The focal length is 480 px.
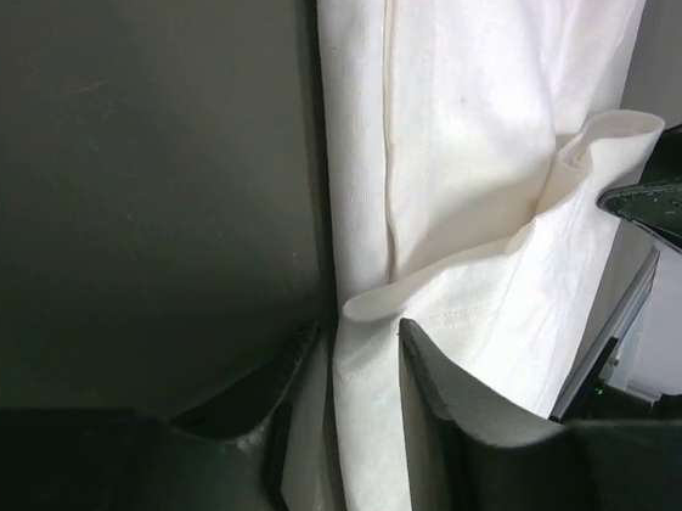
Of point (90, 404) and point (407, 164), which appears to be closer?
point (90, 404)

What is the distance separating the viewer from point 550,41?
0.21 meters

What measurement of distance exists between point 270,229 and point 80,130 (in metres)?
0.05

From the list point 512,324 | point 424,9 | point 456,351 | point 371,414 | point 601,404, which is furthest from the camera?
point 601,404

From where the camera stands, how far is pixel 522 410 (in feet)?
0.26

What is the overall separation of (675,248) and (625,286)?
0.34 metres

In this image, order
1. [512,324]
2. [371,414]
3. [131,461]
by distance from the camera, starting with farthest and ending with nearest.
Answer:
[512,324] → [371,414] → [131,461]

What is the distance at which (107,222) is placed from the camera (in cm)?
9.7

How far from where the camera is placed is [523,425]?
0.07m

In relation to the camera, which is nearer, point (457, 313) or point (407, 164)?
point (407, 164)

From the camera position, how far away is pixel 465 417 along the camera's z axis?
0.242 ft

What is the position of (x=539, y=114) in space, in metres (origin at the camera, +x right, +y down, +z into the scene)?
(0.088, -0.062, 0.208)

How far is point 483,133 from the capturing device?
18.0 centimetres

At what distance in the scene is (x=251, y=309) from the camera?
13.1 centimetres

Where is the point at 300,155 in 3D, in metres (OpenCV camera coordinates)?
(-0.011, -0.027, 0.130)

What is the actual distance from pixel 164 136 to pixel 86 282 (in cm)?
3.4

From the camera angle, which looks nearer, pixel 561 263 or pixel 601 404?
pixel 561 263

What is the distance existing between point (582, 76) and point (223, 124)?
0.691ft

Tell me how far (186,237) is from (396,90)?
2.93 inches

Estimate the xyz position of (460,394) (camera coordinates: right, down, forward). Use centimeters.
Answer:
(2.2, 2.6, 8.7)

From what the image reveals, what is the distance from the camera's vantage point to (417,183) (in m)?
0.16

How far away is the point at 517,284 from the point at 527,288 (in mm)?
14

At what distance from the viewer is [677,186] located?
0.25m
